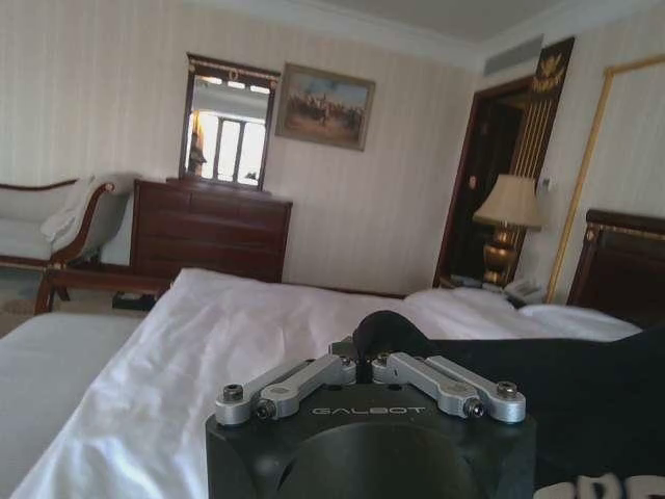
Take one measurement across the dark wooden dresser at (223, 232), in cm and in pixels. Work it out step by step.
True size ~ 113.0 cm
Edges: (133, 226), (285, 237)
Size in the image = sqrt((285 - 133)**2 + (237 - 226)**2) = 152 px
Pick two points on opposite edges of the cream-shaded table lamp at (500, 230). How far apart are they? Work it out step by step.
True size ~ 58.5 cm
Edges: (484, 258), (532, 179)
Size in the image = sqrt((532 - 484)**2 + (258 - 179)**2) = 92 px
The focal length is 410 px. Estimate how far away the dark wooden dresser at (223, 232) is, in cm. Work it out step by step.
Distance from the camera = focal length * true size / size in the image = 410 * 113.0 / 152 = 304.8 cm
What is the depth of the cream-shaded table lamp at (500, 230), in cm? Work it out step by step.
Distance from the camera = focal length * true size / size in the image = 410 * 58.5 / 92 = 260.7 cm
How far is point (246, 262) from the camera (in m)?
3.228
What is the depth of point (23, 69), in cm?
305.5
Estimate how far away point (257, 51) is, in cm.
334.2
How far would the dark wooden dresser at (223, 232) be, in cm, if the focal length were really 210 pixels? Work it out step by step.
Distance from the camera = focal length * true size / size in the image = 210 * 113.0 / 152 = 156.1 cm
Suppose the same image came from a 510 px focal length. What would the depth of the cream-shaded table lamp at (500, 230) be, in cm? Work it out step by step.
Distance from the camera = focal length * true size / size in the image = 510 * 58.5 / 92 = 324.3 cm
